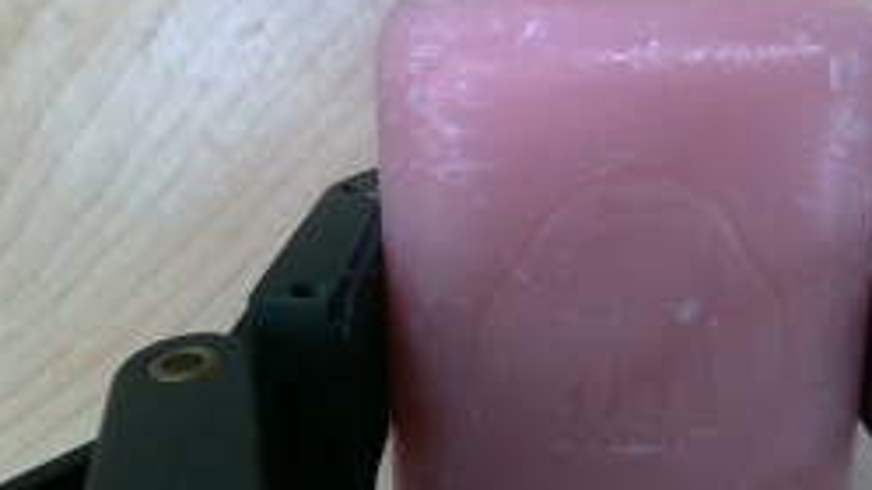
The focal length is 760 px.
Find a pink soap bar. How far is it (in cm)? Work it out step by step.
Position in the image: (635, 134)
Edges: (393, 311), (866, 311)
Span in the image = 866 − 393 = 473 px
Physical span ≈ 4.9 cm
Depth = focal length × physical span ÷ span in the image = 760 × 4.9 ÷ 473 = 7.9 cm
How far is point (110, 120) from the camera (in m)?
0.132
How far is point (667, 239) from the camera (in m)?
0.074
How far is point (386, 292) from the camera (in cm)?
8.1
